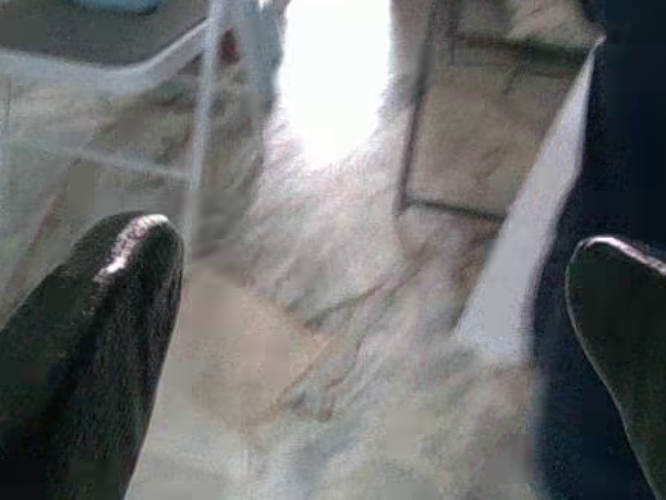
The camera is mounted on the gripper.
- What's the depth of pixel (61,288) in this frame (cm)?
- 8 cm
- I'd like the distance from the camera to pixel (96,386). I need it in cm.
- 7 cm
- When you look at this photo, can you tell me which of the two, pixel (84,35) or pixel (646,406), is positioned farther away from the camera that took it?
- pixel (84,35)
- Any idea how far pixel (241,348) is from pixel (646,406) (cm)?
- 97 cm
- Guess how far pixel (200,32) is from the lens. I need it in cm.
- 100 cm
